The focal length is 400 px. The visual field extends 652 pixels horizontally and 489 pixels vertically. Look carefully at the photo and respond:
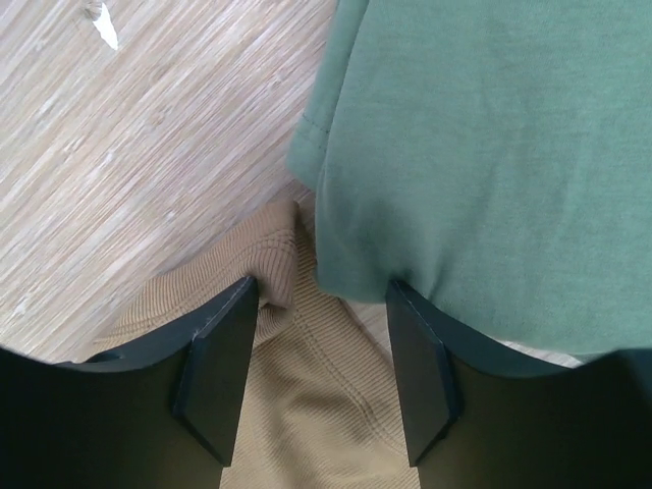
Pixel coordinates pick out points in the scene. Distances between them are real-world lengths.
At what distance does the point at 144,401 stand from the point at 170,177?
0.462ft

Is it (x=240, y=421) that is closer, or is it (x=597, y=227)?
(x=597, y=227)

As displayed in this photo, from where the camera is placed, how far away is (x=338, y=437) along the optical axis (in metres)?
0.174

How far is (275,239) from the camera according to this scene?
151mm

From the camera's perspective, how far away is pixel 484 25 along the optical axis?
0.435 feet

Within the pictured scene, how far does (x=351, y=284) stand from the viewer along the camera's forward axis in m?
0.152

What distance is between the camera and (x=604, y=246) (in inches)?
5.25

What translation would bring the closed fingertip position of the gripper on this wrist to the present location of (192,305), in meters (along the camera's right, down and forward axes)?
(-0.055, 0.008, 0.019)

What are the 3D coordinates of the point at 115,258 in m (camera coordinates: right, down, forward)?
(-0.103, 0.007, 0.193)

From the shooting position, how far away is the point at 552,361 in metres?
0.158

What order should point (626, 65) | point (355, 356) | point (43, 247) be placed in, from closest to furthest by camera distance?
point (626, 65)
point (355, 356)
point (43, 247)

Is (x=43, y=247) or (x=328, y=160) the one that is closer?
(x=328, y=160)

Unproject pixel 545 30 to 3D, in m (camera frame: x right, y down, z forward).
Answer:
(0.072, -0.071, 0.130)

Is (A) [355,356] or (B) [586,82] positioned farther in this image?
(A) [355,356]

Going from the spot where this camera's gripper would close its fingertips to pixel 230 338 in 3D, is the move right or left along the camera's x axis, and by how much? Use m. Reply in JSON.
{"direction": "left", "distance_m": 0.024}

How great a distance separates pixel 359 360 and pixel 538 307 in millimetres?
75

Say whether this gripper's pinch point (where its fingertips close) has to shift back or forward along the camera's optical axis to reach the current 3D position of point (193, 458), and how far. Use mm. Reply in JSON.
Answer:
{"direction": "back", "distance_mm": 66}

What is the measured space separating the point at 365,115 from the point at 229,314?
0.081 m

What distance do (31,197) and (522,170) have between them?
8.84 inches

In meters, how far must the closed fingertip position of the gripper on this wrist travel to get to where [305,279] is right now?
0.023

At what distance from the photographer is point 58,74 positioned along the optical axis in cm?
18.8

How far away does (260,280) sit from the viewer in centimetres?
15.0

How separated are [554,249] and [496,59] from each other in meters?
0.068

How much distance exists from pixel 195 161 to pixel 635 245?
0.568ft

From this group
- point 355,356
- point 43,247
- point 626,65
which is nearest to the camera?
point 626,65

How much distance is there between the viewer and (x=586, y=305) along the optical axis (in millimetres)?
136

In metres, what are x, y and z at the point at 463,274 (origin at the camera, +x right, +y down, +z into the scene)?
(0.049, 0.011, 0.144)
